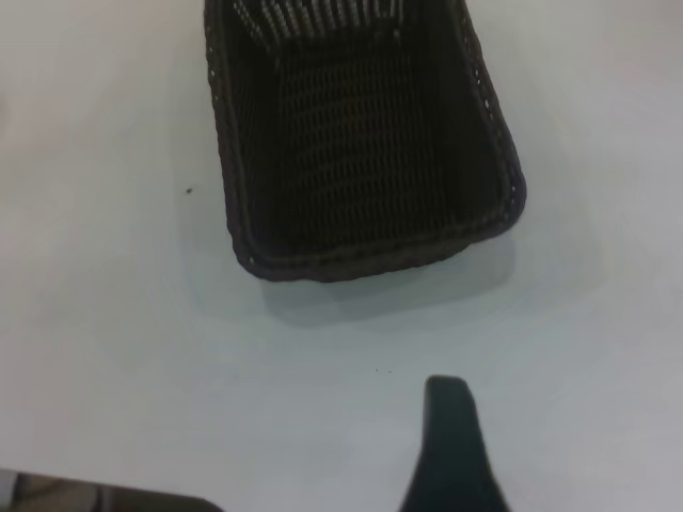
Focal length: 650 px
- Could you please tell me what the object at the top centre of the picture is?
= It is a dark woven basket.
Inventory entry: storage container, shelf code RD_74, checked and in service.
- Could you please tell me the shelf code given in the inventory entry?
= The shelf code is RD_74.
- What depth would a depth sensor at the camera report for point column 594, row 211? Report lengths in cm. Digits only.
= 52.0
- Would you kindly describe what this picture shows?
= An empty dark woven basket sits on a white surface, with a blurry dark gripper finger reaching in from the bottom edge.
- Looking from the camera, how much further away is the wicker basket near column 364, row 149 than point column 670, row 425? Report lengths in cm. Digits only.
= 11.0
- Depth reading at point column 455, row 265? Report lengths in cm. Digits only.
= 51.0
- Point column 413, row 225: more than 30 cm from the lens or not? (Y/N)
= Y
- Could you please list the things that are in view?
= Dark woven basket, white surface, dark gripper finger
